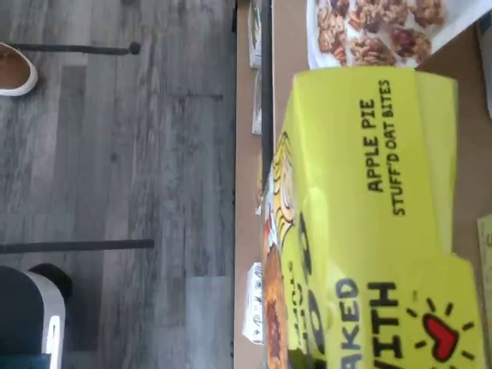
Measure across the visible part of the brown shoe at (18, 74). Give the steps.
True span ≈ 9.8 cm
Edges: (18, 51), (18, 95)
Span in the image = 95 − 51 = 44 px
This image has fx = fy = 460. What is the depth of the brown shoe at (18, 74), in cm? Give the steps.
Depth = focal length × true span ÷ span in the image = 460 × 9.8 ÷ 44 = 102.5 cm
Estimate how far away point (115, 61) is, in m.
1.104
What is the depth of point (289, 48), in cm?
32.1
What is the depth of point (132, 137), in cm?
105.7
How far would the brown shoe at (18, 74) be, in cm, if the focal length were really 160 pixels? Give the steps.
Depth = focal length × true span ÷ span in the image = 160 × 9.8 ÷ 44 = 35.6 cm
